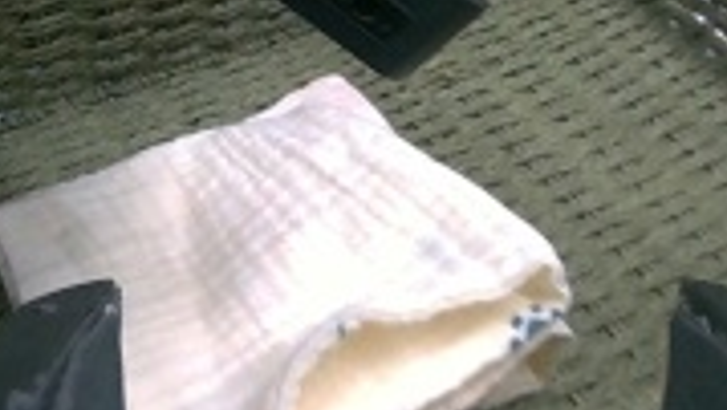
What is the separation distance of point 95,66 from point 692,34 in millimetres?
250

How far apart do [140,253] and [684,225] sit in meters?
0.19

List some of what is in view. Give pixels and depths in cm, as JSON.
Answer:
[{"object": "cloth", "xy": [274, 269], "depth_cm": 25.9}]

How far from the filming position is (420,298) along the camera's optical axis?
0.23 m

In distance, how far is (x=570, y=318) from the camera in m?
0.28

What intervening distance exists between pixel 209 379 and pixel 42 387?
0.565 ft

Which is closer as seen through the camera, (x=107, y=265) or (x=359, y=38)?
(x=359, y=38)

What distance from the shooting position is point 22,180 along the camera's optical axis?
319 mm

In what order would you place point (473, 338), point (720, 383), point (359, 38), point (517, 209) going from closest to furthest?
point (720, 383)
point (359, 38)
point (473, 338)
point (517, 209)

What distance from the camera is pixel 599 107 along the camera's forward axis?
1.170ft

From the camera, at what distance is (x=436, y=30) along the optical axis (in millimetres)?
182

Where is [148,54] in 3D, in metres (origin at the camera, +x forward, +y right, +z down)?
(0.354, -0.086, -0.059)

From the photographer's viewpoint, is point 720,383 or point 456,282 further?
point 456,282

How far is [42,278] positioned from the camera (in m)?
0.26

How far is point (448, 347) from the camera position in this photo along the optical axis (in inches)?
9.09

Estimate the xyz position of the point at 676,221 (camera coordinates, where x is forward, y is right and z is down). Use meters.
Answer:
(0.316, 0.109, 0.006)

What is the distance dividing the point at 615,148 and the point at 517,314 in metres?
0.13

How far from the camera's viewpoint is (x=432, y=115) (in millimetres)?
351
